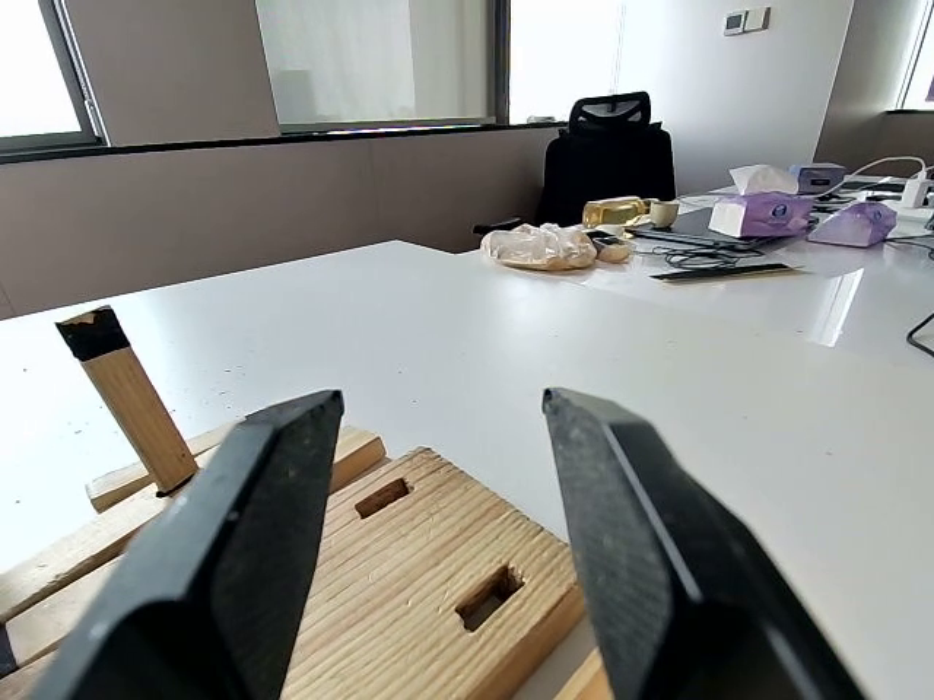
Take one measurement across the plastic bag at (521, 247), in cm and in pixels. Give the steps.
True span ≈ 19.4 cm
Edge pixels: (482, 247), (594, 247)
Apparent span = 594 - 482 = 112 px
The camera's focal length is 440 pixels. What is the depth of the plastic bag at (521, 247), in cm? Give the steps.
Depth = focal length × true span / apparent span = 440 × 19.4 / 112 = 76.2 cm
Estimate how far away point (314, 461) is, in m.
0.086
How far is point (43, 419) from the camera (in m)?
0.392
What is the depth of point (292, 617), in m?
0.076
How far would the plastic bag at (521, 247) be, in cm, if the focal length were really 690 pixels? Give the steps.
Depth = focal length × true span / apparent span = 690 × 19.4 / 112 = 119.5 cm
